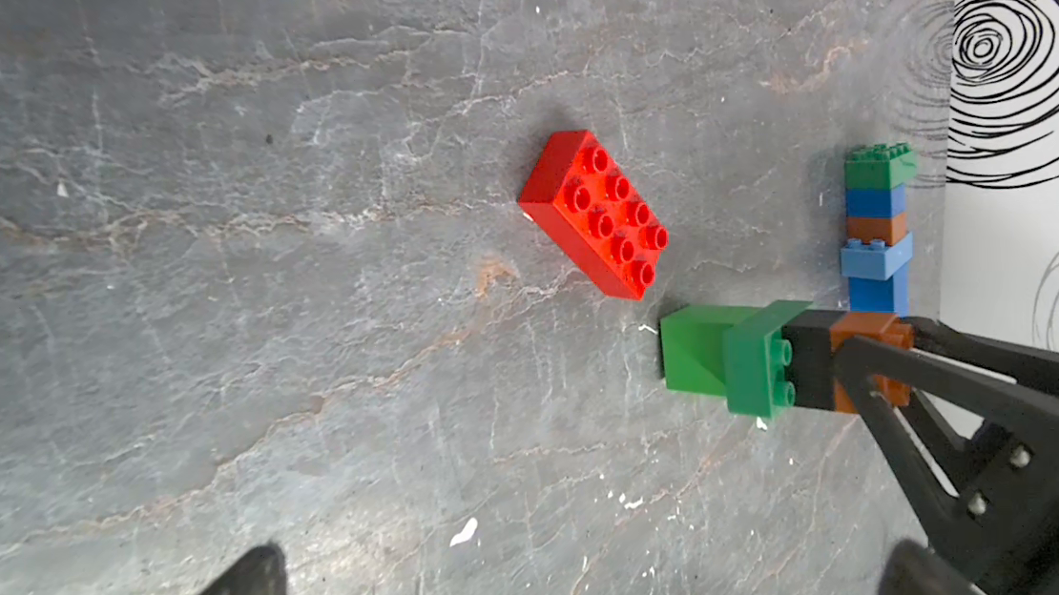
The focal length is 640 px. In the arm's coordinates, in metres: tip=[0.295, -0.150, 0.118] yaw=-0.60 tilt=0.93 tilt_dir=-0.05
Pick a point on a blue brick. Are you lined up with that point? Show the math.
Blue brick: pixel (867, 204)
Where the gripper would land if lowered straight down: (260, 404)
Error right in the picture ≈ 0.419 m
Error up in the picture ≈ 0.038 m
Picture right, in the arm's axes = (cos(yaw), sin(yaw)) = (cos(-0.60), sin(-0.60)) = (0.825, -0.565)
Picture up, in the arm's axes = (-sin(yaw), cos(yaw)) = (0.565, 0.825)
Move = error right × picture right + error up × picture up = 0.419 × (0.825, -0.565) + 0.038 × (0.565, 0.825) = (0.367, -0.205) m
Goal = tip + move = (0.295, -0.150) + (0.367, -0.205) = (0.662, -0.355) m
Distance to move = √(0.367² + (-0.205)²) = 0.420 m
Lined up (within 0.02 m)? 0.420 ≥ 0.02, so no
